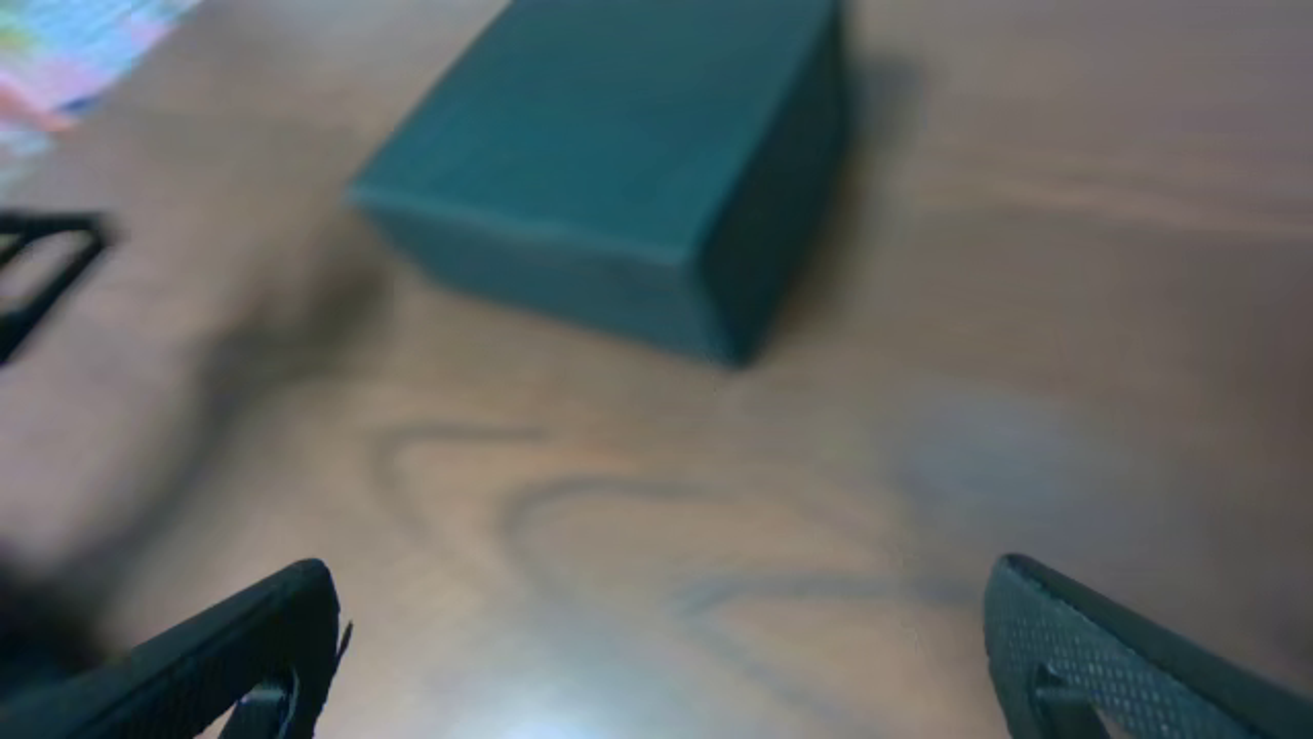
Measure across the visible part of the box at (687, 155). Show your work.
True span ≈ 21.2 cm
Endpoints: (438, 84), (826, 196)
Span in the image = √((826 - 438)² + (196 - 84)²) = 404 px
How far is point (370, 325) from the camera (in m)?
0.41
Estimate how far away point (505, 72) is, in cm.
34.1
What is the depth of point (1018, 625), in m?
0.08
